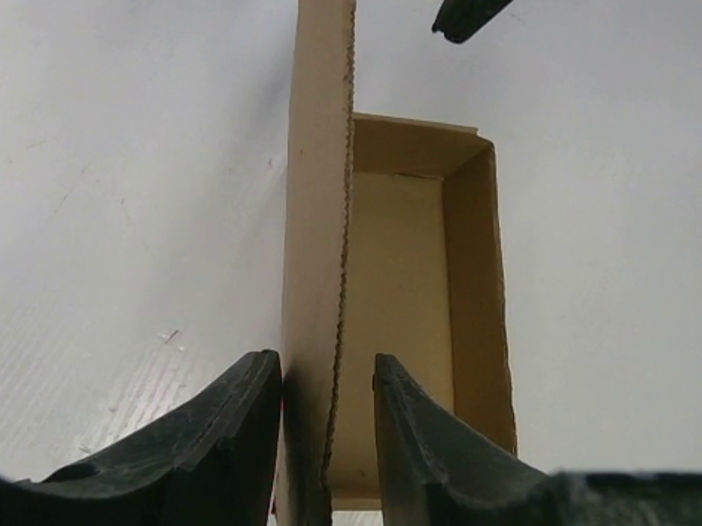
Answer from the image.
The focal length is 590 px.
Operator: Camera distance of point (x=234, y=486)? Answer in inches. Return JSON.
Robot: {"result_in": 3.5}
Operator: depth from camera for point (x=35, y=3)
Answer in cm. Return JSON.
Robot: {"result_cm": 31.8}
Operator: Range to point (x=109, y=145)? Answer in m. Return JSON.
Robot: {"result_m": 0.304}
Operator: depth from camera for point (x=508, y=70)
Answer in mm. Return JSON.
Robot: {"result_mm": 389}
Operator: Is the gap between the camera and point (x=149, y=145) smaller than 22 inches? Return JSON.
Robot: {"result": true}
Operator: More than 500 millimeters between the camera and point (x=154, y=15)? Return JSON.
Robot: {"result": false}
